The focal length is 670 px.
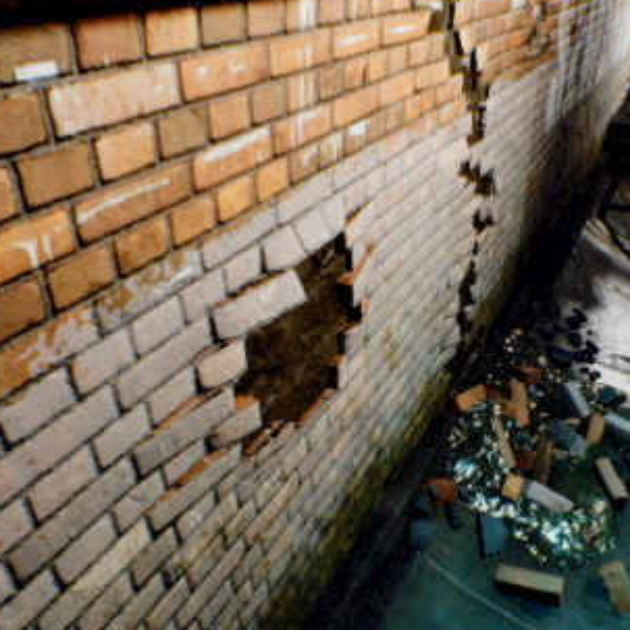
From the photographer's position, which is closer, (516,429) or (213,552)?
(213,552)

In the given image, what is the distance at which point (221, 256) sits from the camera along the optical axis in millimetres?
1650

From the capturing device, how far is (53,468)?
1327 millimetres

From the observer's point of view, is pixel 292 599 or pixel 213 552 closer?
pixel 213 552

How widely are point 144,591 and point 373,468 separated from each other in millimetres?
1423

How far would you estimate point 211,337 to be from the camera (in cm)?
168

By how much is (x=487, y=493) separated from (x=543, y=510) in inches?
12.4

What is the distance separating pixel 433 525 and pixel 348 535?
2.05 ft

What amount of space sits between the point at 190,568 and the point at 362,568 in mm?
1142

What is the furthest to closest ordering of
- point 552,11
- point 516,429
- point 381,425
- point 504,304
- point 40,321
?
point 504,304, point 552,11, point 516,429, point 381,425, point 40,321

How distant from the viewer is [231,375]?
5.61ft

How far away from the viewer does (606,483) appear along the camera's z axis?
357 centimetres

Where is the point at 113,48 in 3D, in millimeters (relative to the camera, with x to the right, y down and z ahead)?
(-323, -440, 1242)

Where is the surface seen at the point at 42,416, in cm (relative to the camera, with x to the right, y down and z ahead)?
(-47, 19, 128)

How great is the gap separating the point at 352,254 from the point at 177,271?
811 mm

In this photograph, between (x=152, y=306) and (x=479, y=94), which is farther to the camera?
(x=479, y=94)

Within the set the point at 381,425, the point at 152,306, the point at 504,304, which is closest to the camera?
the point at 152,306

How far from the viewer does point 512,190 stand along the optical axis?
4.23 meters

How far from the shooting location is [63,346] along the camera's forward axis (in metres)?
1.29

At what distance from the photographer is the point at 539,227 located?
212 inches

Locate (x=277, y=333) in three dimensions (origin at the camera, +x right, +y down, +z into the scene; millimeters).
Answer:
(-93, 61, 1941)

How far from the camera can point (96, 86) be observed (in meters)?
1.23

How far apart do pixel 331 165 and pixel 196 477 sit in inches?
38.1
